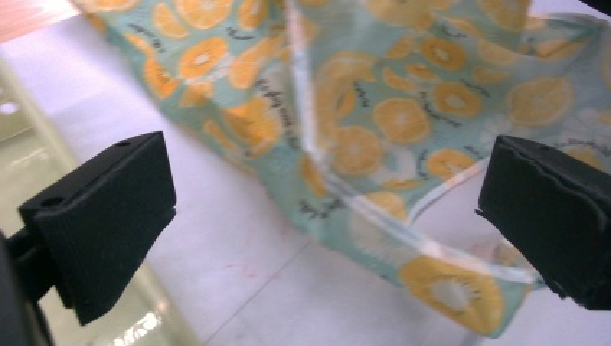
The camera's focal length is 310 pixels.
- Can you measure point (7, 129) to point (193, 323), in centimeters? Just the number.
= 18.9
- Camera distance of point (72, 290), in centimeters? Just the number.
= 5.7
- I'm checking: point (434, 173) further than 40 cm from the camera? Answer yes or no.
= no
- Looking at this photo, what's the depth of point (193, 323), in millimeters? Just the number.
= 183
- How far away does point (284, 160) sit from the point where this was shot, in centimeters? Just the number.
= 16.8
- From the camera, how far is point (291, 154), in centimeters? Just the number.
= 16.5
